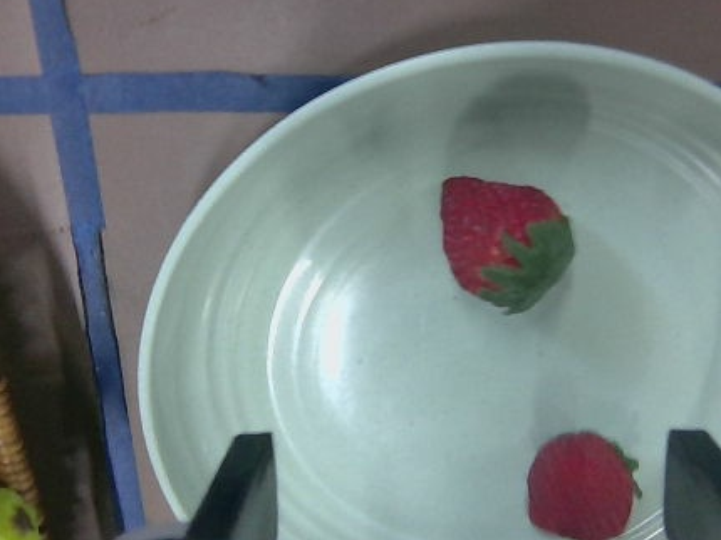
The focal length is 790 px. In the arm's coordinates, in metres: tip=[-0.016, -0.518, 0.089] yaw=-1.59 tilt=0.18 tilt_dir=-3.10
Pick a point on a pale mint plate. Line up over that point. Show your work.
Pale mint plate: at (309, 314)
Where the gripper would land: (456, 318)
Offset right in the image ≈ -0.041 m
Offset up in the image ≈ 0.003 m
Image right, in the arm's axes = (cos(yaw), sin(yaw)) = (cos(-1.59), sin(-1.59)) = (-0.019, -1.000)
Image up, in the arm's axes = (-sin(yaw), cos(yaw)) = (1.000, -0.019)
Move = offset right * image right + offset up * image up = -0.041 * (-0.019, -1.000) + 0.003 * (1.000, -0.019) = (0.004, 0.041) m
Target = tip + move = (-0.016, -0.518) + (0.004, 0.041) = (-0.012, -0.477) m
Length of the move = sqrt(0.004^2 + 0.041^2) = 0.041 m
Already lined up (within 0.02 m)? 0.041 >= 0.02, so no
